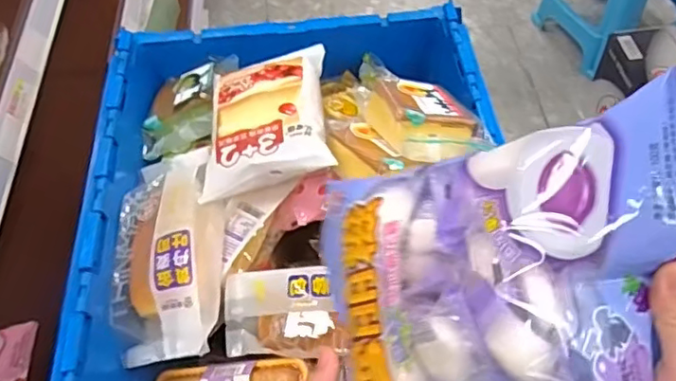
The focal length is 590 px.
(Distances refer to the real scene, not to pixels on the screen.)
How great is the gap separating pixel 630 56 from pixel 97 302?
1089 millimetres

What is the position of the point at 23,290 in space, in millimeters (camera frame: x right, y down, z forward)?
(-557, 176, 1115)

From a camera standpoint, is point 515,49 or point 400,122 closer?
point 400,122

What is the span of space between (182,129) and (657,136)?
56.7 cm

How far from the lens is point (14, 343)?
2.992 feet

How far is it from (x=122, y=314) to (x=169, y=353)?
57mm

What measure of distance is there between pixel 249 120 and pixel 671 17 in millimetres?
1848

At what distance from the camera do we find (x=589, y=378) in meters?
0.239

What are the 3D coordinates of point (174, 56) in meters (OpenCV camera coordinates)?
(-0.209, -0.174, 0.778)

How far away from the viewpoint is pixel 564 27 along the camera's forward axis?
186.1 centimetres

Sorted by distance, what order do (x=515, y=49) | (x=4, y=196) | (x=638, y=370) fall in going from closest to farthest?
(x=638, y=370) < (x=4, y=196) < (x=515, y=49)

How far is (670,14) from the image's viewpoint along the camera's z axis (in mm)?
1913

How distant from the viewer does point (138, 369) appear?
58.3 cm

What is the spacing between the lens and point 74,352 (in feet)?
1.669

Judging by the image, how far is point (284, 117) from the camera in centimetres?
60.8

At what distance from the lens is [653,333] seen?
253 millimetres

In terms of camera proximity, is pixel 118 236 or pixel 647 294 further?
pixel 118 236

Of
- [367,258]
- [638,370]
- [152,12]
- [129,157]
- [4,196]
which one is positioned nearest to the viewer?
[638,370]

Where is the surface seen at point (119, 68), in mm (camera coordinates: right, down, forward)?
(-248, -140, 696)

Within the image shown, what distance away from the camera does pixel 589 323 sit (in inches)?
9.65

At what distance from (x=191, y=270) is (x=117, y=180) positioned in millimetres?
138

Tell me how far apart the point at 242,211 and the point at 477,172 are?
1.268ft

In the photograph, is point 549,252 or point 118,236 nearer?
point 549,252
